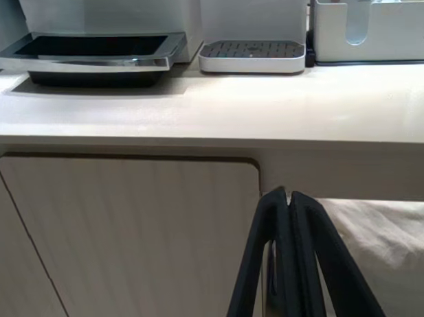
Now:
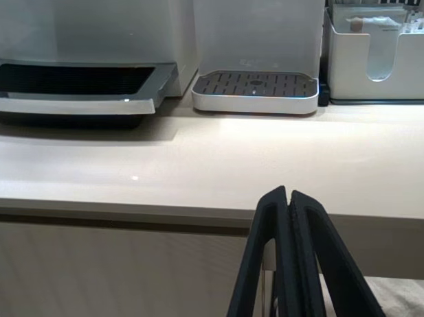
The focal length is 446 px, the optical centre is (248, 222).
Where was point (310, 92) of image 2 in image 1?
[298, 54]
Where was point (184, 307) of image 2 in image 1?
[195, 232]
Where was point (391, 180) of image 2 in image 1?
[363, 117]
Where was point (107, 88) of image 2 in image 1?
[129, 51]
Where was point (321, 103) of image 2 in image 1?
[308, 64]
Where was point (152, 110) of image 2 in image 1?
[167, 67]
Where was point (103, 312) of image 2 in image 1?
[127, 240]
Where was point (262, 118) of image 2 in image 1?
[258, 77]
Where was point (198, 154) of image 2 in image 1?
[205, 103]
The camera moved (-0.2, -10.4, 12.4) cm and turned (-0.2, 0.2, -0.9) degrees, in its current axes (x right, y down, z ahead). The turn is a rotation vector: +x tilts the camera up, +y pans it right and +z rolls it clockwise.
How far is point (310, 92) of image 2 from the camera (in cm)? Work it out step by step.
Match in image 1: (298, 54)
Lens distortion: small
Corrected for the turn = (298, 54) rotated by (0.2, -0.2, 0.9) degrees = (299, 53)
Parallax in y = 53 - 92 = -39 px
Pixels from centre = 53 - 222 = -169 px
Depth = (focal length * move down - pixels from centre * move ahead) / parallax = (446 * (-10.4) - (-169) * 12.4) / (-39) = (-4638.4 - (-2095.6)) / (-39) = -2542.8 / (-39) = 65.2 cm
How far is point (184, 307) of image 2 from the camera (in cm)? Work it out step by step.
Match in image 1: (195, 232)
Lens distortion: small
Corrected for the turn = (195, 232) rotated by (0.2, -0.2, 0.9) degrees = (193, 230)
Parallax in y = 230 - 307 = -77 px
Pixels from centre = 230 - 222 = 8 px
Depth = (focal length * move down - pixels from centre * move ahead) / parallax = (446 * (-10.4) - 8 * 12.4) / (-77) = (-4638.4 - 99.2) / (-77) = -4737.6 / (-77) = 61.5 cm
